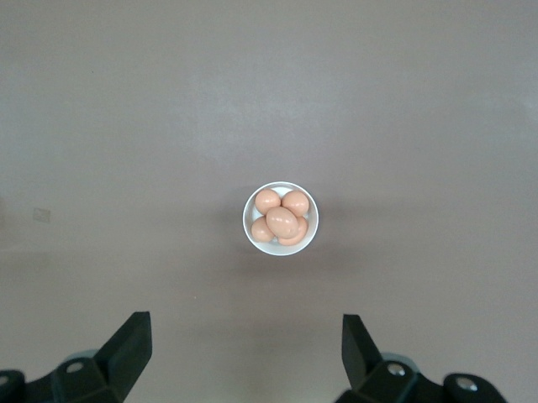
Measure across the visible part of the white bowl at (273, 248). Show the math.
Actual span ≈ 11.9 cm
Edge pixels: (243, 218), (318, 218)
Apparent span = 318 - 243 = 75 px
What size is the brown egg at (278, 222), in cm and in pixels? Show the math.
Actual span ≈ 4.7 cm
Edge pixels: (266, 222), (298, 222)
Apparent span = 298 - 266 = 32 px
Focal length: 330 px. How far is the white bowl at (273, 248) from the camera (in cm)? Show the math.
Distance = focal length * actual span / apparent span = 330 * 11.9 / 75 = 52.4 cm
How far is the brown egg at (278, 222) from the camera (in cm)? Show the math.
Distance = focal length * actual span / apparent span = 330 * 4.7 / 32 = 48.5 cm
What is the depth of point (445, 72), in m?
0.520
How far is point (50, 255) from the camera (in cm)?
57.2
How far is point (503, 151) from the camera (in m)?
0.539
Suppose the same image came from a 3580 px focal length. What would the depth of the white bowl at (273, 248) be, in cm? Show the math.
Distance = focal length * actual span / apparent span = 3580 * 11.9 / 75 = 568.0 cm
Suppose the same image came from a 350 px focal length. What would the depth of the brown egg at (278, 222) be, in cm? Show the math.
Distance = focal length * actual span / apparent span = 350 * 4.7 / 32 = 51.4 cm
